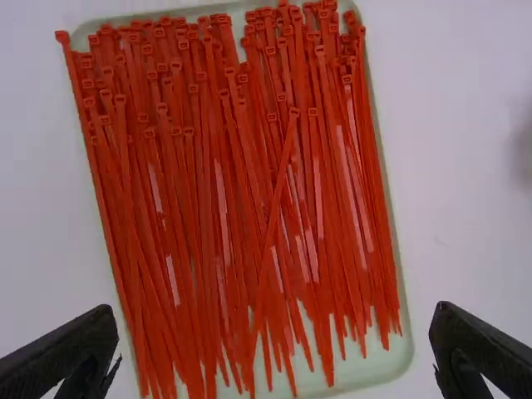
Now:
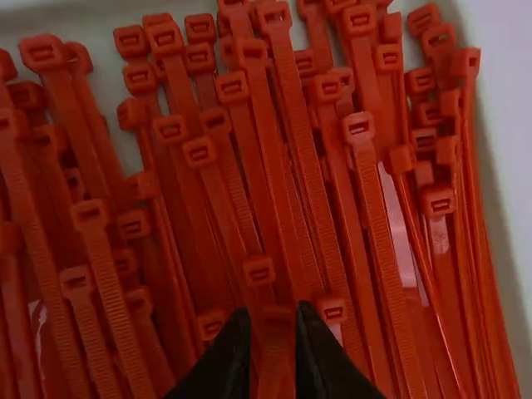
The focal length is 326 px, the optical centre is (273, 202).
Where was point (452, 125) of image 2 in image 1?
[354, 53]
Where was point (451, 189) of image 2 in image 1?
[351, 74]
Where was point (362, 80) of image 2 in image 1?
[323, 35]
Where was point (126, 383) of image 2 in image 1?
[237, 130]
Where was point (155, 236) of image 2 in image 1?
[249, 83]
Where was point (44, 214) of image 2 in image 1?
[215, 71]
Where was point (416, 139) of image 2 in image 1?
[342, 58]
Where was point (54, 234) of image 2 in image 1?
[218, 78]
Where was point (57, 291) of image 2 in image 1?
[218, 96]
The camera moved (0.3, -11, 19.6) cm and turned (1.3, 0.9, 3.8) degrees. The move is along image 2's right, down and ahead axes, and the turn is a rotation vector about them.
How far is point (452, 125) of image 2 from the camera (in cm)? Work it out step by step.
In image 1: (354, 53)
Lens distortion: small
Without the rotation = (354, 53) rotated by (-1.3, -0.9, -3.8) degrees = (338, 58)
Parallax in x = 338 − 452 = -114 px
Pixels from centre = 338 − 273 = 65 px
Depth = (focal length × move right − pixels from centre × move ahead) ÷ parallax = (326 × 0.3 − 65 × 19.6) ÷ (-114) = (97.8 − 1274) ÷ (-114) = -1176.2 ÷ (-114) = 10.3 cm
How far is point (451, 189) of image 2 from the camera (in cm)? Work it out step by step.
In image 1: (351, 74)
Lens distortion: small
Without the rotation = (351, 74) rotated by (-1.3, -0.9, -3.8) degrees = (337, 78)
Parallax in x = 337 − 451 = -114 px
Pixels from centre = 337 − 273 = 64 px
Depth = (focal length × move right − pixels from centre × move ahead) ÷ parallax = (326 × 0.3 − 64 × 19.6) ÷ (-114) = (97.8 − 1254.4) ÷ (-114) = -1156.6 ÷ (-114) = 10.1 cm
